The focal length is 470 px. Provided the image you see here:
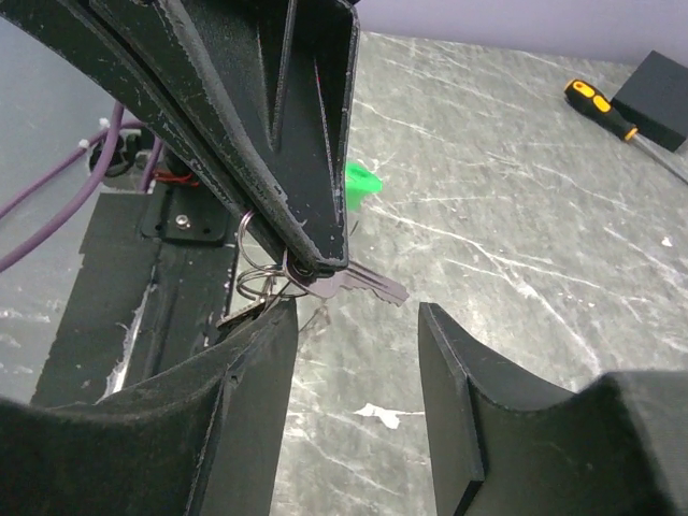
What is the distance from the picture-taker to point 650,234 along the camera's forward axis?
18.48 inches

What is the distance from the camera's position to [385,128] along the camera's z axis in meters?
0.522

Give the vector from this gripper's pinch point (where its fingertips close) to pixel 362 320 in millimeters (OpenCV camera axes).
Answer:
(11, 34, 240)

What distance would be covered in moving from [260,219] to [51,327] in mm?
311

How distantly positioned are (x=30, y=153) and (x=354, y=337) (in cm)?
35.0

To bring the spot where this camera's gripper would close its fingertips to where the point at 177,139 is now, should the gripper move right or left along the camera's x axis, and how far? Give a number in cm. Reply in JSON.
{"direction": "left", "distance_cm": 4.7}

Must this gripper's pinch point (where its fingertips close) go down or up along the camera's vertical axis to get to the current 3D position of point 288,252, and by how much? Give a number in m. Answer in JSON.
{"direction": "up", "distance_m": 0.020}

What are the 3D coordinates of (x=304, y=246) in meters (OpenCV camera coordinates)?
(-0.010, -0.003, 0.124)

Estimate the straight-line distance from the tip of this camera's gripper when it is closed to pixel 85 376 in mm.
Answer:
277

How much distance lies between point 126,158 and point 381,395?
32.1 centimetres

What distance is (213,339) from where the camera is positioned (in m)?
0.370

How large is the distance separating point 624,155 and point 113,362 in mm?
573

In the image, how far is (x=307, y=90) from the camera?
139mm

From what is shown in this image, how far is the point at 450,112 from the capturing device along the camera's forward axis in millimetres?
547

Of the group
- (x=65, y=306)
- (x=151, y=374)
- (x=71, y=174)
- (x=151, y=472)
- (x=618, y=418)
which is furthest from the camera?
(x=71, y=174)

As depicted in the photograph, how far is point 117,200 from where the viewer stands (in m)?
0.429

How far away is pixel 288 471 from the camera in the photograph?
32.2cm

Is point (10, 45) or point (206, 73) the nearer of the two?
point (206, 73)

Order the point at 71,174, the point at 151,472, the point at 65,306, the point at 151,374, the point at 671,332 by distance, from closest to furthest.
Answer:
the point at 151,472
the point at 151,374
the point at 65,306
the point at 671,332
the point at 71,174

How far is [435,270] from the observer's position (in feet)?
1.387

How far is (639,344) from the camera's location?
0.397 metres

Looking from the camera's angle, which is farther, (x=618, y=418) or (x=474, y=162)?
(x=474, y=162)

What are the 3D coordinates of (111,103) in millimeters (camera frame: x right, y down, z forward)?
(-241, -160, 498)

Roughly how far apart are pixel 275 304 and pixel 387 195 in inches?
13.38

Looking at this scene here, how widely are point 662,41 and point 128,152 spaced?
2.388ft

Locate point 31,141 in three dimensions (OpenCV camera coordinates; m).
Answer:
(-0.297, -0.111, 0.462)

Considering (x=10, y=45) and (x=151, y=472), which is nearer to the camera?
(x=151, y=472)
